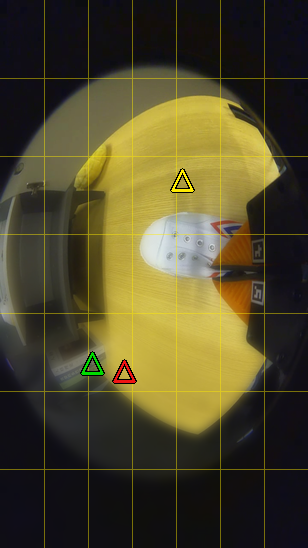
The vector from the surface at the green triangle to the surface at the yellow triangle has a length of 23 in.
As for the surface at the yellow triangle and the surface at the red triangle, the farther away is the surface at the red triangle.
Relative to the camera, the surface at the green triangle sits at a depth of 14 in.
